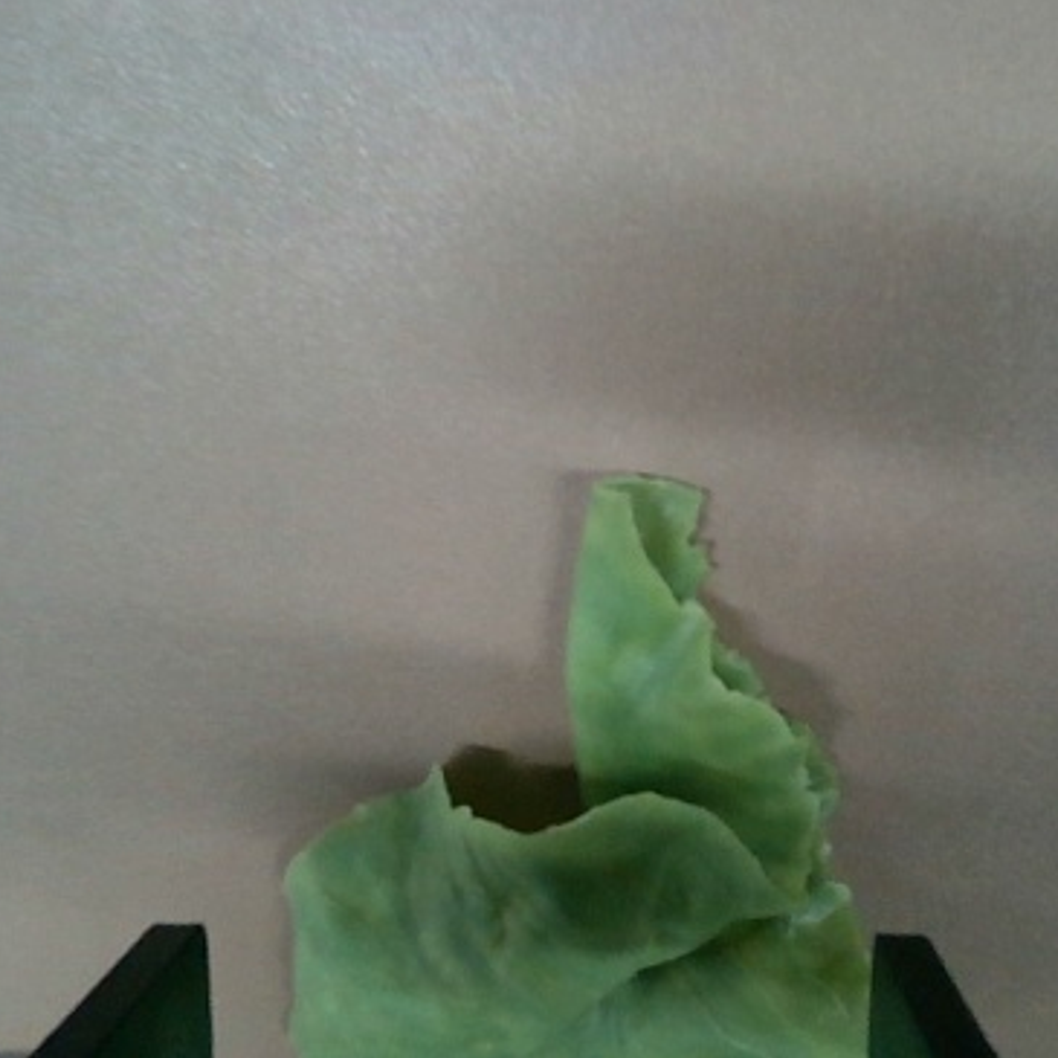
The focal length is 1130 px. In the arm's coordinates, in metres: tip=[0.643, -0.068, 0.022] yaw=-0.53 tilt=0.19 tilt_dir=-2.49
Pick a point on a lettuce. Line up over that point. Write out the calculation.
Lettuce: pixel (581, 1021)
Spot straight below the gripper: (548, 956)
Error right in the image ≈ 0.004 m
Error up in the image ≈ -0.019 m
Image right, in the arm's axes = (cos(yaw), sin(yaw)) = (cos(-0.53), sin(-0.53)) = (0.863, -0.506)
Image up, in the arm's axes = (-sin(yaw), cos(yaw)) = (0.506, 0.863)
Move = error right · image right + error up · image up = 0.004 · (0.863, -0.506) + (-0.019) · (0.506, 0.863) = (-0.006, -0.018) m
Target = tip + move = (0.643, -0.068) + (-0.006, -0.018) = (0.637, -0.086) m
Distance to move = √((-0.006)² + (-0.018)²) = 0.019 m
Lined up before the move (within 0.02 m)? 0.019 < 0.02, so yes
